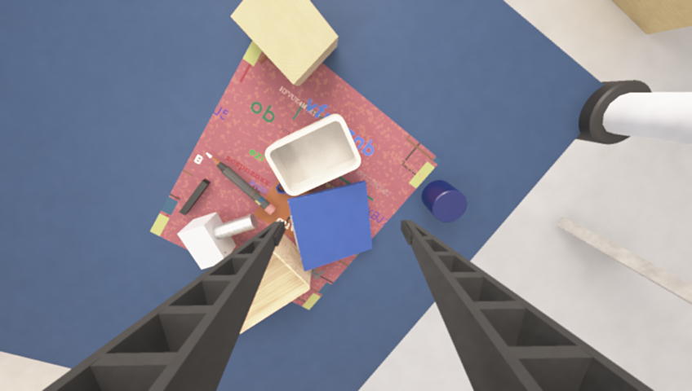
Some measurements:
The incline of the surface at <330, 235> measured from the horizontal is 18 degrees.
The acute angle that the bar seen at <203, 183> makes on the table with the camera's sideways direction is 48 degrees.
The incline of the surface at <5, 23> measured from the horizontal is 0 degrees.
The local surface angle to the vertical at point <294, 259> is 0 degrees.
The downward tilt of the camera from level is 68 degrees.
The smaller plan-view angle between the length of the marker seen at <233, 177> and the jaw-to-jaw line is 49 degrees.
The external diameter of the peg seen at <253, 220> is 2.3 cm.
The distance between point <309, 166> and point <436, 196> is 19.5 cm.
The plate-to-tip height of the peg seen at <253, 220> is 6.2 cm.
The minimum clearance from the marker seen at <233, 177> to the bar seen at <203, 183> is 2.9 cm.
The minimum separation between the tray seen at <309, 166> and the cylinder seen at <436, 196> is 12.3 cm.
